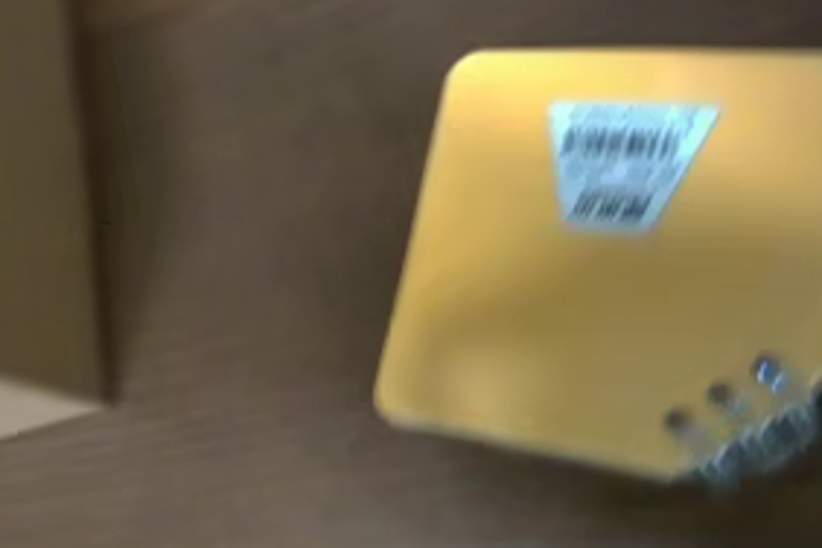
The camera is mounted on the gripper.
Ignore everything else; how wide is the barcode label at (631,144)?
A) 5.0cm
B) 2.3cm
B) 2.3cm
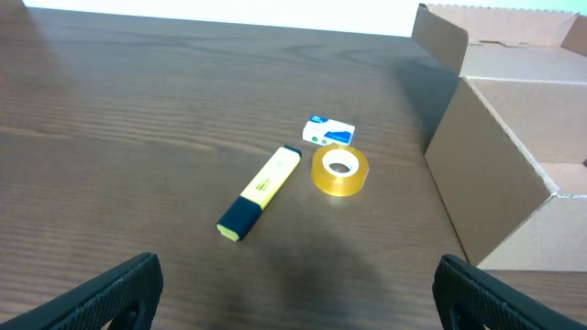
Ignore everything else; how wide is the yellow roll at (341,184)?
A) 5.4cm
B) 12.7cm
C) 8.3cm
A) 5.4cm
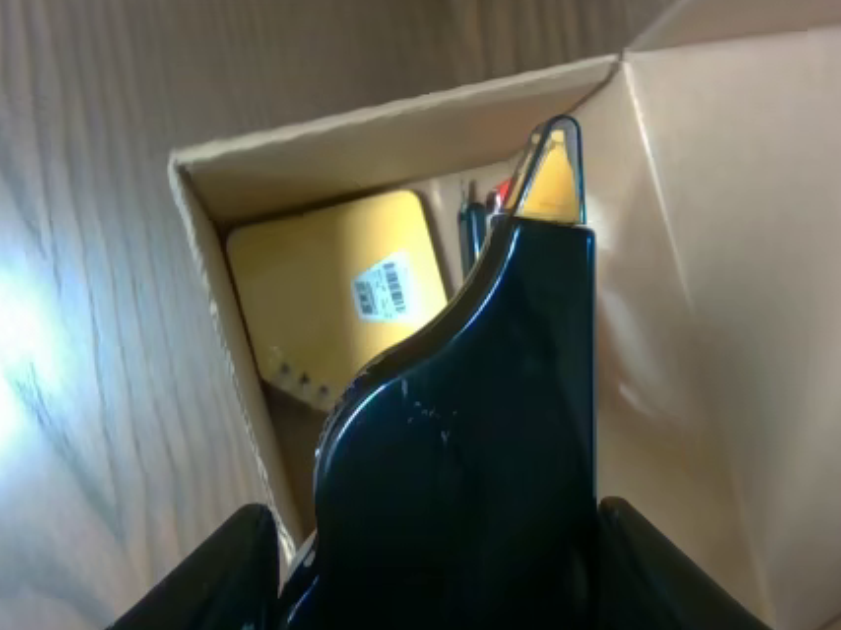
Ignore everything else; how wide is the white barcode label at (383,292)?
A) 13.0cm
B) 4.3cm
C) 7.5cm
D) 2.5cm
D) 2.5cm
